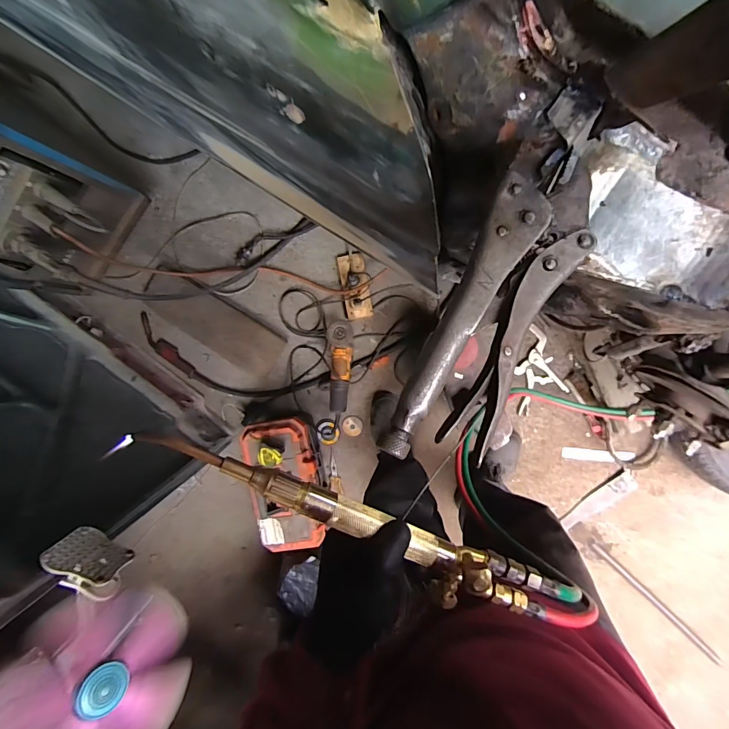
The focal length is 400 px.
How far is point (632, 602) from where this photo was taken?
4.381ft

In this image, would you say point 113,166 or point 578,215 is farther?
point 113,166

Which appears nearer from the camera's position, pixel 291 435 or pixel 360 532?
pixel 360 532

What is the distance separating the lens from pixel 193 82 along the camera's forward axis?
34.6 cm

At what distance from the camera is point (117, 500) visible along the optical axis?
0.893 meters

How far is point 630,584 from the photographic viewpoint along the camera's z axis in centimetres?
132.2

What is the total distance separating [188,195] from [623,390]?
1480mm

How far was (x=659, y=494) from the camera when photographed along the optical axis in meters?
1.264

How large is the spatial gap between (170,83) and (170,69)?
2.3 cm

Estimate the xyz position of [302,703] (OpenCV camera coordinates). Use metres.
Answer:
(-0.051, 0.278, 0.330)

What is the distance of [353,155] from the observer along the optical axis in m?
0.294

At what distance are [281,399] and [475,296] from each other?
1110 millimetres

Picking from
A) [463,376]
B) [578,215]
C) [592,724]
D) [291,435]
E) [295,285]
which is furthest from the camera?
[295,285]

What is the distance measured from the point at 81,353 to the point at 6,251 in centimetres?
31.7

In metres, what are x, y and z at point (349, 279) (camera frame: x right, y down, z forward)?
(-0.045, -0.260, 1.230)

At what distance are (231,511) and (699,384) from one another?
1360mm

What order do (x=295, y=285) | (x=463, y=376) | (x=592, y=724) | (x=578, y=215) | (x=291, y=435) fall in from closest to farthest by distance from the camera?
(x=578, y=215), (x=592, y=724), (x=463, y=376), (x=291, y=435), (x=295, y=285)

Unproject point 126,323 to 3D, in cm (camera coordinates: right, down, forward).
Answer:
(-78.7, -13.7, 133.1)

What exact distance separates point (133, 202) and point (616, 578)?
75.53 inches

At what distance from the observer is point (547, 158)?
0.804 ft

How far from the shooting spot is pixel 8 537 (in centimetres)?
65.6

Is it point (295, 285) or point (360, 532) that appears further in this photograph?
point (295, 285)

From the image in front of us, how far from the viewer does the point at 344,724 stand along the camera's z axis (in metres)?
0.333
